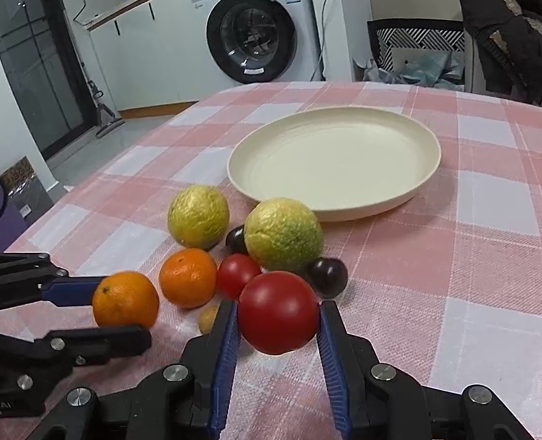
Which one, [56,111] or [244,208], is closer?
[244,208]

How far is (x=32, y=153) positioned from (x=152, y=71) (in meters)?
0.990

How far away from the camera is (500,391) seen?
0.383ft

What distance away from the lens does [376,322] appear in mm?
171

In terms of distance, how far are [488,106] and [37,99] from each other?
256.2 centimetres

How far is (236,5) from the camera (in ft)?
4.105

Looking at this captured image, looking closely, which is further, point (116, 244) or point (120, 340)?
point (116, 244)

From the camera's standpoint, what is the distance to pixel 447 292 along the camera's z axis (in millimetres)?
173

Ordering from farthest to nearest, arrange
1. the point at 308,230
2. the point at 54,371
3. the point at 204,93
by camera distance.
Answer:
the point at 204,93, the point at 308,230, the point at 54,371

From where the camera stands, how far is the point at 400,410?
0.201ft

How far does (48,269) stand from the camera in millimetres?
169

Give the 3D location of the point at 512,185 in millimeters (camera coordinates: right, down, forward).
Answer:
(218, -34, 234)

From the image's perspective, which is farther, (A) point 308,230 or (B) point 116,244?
(B) point 116,244

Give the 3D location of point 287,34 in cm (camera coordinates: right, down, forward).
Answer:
(6.8, -80.6, 124.0)

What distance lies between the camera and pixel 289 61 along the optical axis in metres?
1.326

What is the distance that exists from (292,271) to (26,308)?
10.21 inches

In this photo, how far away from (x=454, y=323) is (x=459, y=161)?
0.185 meters

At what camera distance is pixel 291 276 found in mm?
118

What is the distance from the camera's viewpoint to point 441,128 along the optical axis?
0.336m

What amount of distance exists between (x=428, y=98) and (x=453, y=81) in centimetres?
133.9

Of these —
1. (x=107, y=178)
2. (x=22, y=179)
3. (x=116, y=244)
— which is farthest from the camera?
(x=22, y=179)

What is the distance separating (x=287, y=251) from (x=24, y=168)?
164.3 centimetres

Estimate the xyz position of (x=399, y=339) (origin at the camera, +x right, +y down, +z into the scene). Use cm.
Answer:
(7.0, 6.5, 15.9)
